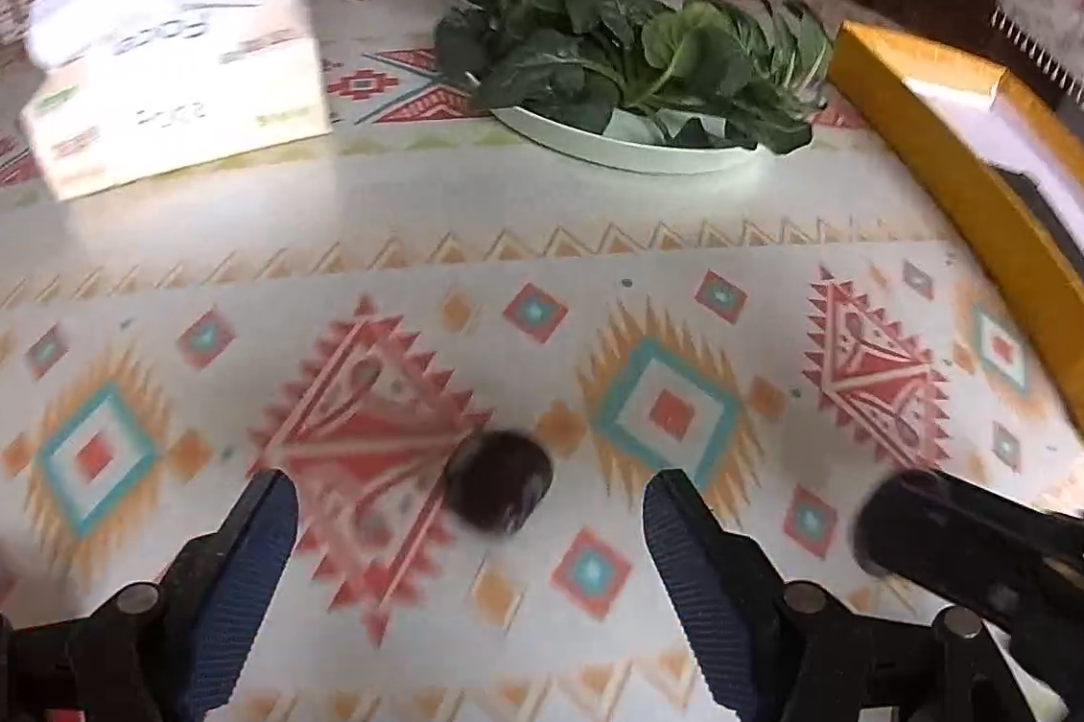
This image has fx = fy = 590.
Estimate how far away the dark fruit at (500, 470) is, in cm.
14.6
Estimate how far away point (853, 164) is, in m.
0.269
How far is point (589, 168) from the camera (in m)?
0.251
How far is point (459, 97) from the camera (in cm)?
28.5
